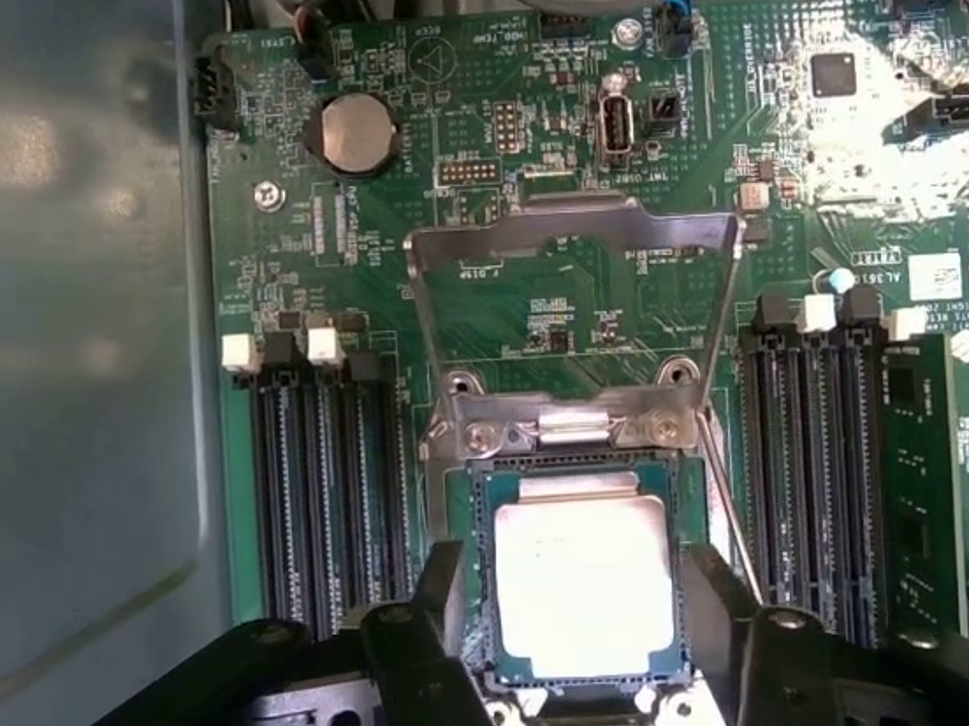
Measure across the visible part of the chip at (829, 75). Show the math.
Actual size ≈ 1.1 cm
Endpoints: (811, 75), (855, 75)
Size in pixels = 855 - 811 = 44 px
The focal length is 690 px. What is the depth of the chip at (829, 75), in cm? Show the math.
Depth = focal length * actual size / size in pixels = 690 * 1.1 / 44 = 17.3 cm
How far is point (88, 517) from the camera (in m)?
0.130
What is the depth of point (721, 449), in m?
0.175
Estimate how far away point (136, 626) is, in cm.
14.3
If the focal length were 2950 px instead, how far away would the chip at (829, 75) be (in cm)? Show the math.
Depth = focal length * actual size / size in pixels = 2950 * 1.1 / 44 = 73.8 cm
